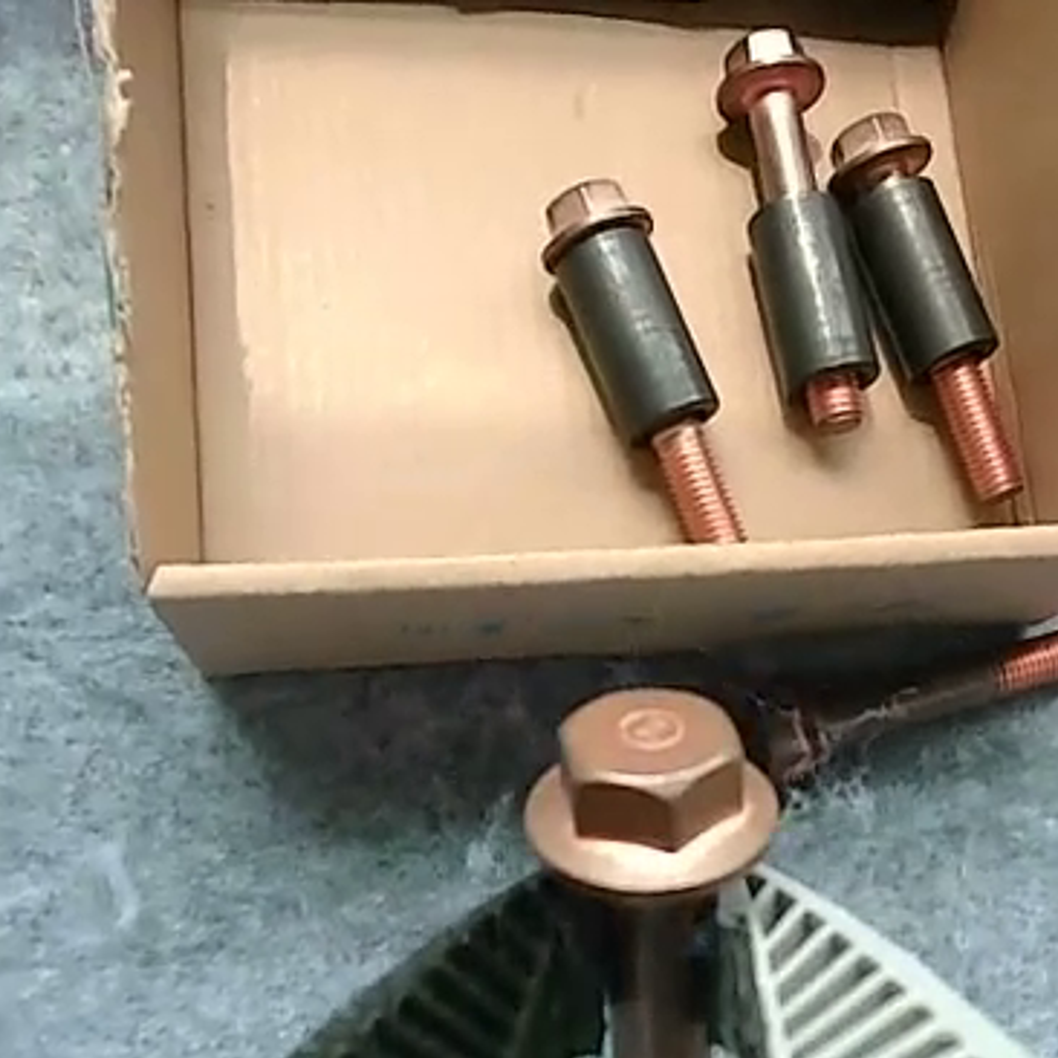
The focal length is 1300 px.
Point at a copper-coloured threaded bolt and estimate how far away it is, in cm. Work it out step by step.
Location: (966, 403)
Opposite edges: (952, 361), (1002, 497)
Apparent span = √((1002 − 952)² + (497 − 361)²) = 145 px
True span ≈ 2.7 cm
Depth = focal length × true span ÷ apparent span = 1300 × 2.7 ÷ 145 = 24.2 cm
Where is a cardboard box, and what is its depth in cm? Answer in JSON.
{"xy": [383, 475], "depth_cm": 22.6}
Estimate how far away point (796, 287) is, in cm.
23.4
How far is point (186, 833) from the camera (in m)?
0.210
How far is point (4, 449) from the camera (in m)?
0.216
